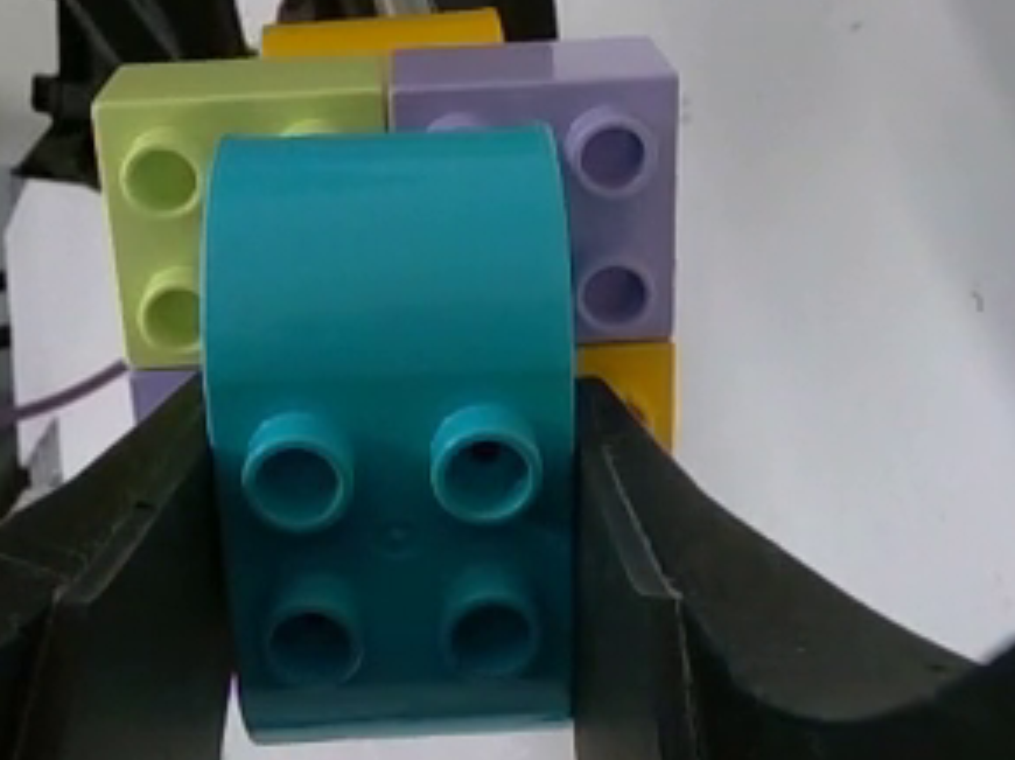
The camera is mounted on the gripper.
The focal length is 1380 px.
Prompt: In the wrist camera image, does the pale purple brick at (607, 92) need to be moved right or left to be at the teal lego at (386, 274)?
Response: Left.

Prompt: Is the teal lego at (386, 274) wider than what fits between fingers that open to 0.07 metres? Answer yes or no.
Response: No.

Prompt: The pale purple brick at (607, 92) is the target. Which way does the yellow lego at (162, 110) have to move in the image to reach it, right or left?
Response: Right.

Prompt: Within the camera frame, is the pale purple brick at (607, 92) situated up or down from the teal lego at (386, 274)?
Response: Up.

